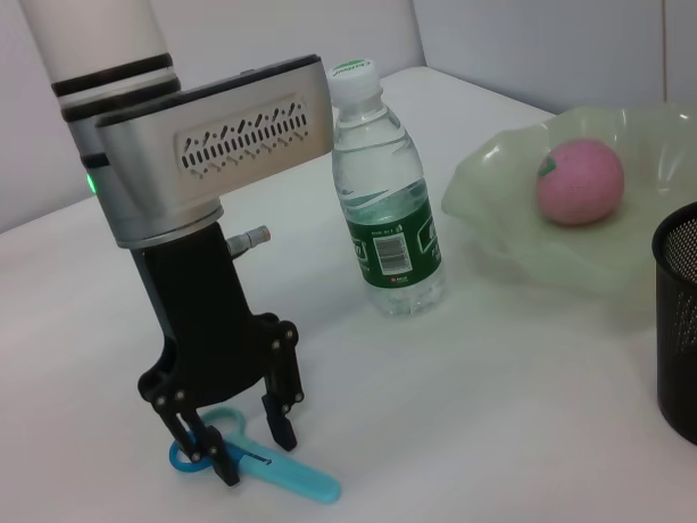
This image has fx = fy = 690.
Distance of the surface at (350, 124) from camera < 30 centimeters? no
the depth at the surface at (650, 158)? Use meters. 0.541 meters
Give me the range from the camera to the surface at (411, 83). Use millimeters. 897 millimeters
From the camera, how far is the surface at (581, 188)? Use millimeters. 502 millimeters
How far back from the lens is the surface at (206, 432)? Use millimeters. 385 millimeters
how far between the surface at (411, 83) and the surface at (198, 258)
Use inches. 24.6 inches
